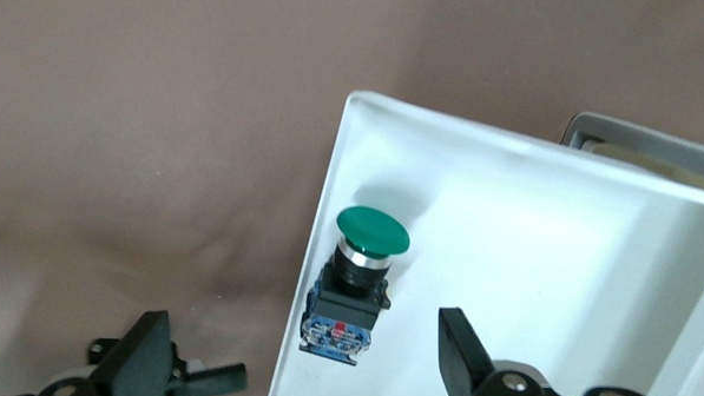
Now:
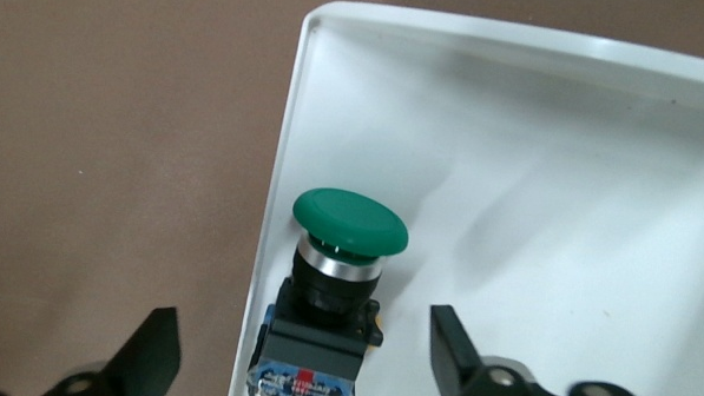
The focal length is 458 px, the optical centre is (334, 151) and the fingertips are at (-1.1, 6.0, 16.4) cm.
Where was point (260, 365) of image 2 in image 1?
[311, 319]
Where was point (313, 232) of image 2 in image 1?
[348, 237]
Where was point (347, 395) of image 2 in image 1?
[366, 339]
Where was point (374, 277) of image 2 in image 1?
[386, 266]
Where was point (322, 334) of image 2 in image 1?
[352, 300]
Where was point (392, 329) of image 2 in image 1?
[395, 298]
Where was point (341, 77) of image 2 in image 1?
[371, 135]
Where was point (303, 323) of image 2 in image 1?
[340, 293]
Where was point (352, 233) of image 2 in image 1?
[374, 239]
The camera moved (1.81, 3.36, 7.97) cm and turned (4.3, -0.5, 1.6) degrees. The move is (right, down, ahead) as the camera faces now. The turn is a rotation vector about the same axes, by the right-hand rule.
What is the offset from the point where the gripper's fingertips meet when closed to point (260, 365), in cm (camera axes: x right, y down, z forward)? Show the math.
Same point in image 1: (311, 319)
Lens distortion: small
Without the rotation = (311, 319) rotated by (-4.3, 0.5, -1.6) degrees = (320, 360)
Disparity in x = 320 − 260 = 60 px
Pixels from centre = 320 − 334 = -14 px
Depth = (focal length × move right − pixels from centre × move ahead) ÷ disparity = (458 × 1.81 − (-14) × 7.97) ÷ 60 = (828.98 − (-111.58)) ÷ 60 = 940.56 ÷ 60 = 15.7 cm
Right of the camera = (x − centre x) × depth ÷ focal length = (260 − 334) × 15.7 ÷ 458 = -2.5 cm
Down from the camera = (y − centre y) × depth ÷ focal length = (365 − 151) × 15.7 ÷ 458 = 7.3 cm
Offset = (right, down, depth) − fingertips = (-2.5, 7.3, 15.7) − (-1.1, 6.0, 16.4) = (-1.4, 1.3, -0.7) cm
If I closed now, would that point be between the fingertips? maybe
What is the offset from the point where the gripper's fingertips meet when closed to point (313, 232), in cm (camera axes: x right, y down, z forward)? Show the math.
Same point in image 1: (348, 237)
Lens distortion: small
Without the rotation = (348, 237) rotated by (-4.3, 0.5, -1.6) degrees = (355, 273)
Disparity in x = 355 − 313 = 42 px
Pixels from centre = 355 − 334 = 21 px
Depth = (focal length × move right − pixels from centre × move ahead) ÷ disparity = (458 × 1.81 − 21 × 7.97) ÷ 42 = (828.98 − 167.37) ÷ 42 = 661.61 ÷ 42 = 15.8 cm
Right of the camera = (x − centre x) × depth ÷ focal length = (313 − 334) × 15.8 ÷ 458 = -0.7 cm
Down from the camera = (y − centre y) × depth ÷ focal length = (232 − 151) × 15.8 ÷ 458 = 2.8 cm
Offset = (right, down, depth) − fingertips = (-0.7, 2.8, 15.8) − (-1.1, 6.0, 16.4) = (0.4, -3.2, -0.6) cm
If I closed now, would that point be between the fingertips? no
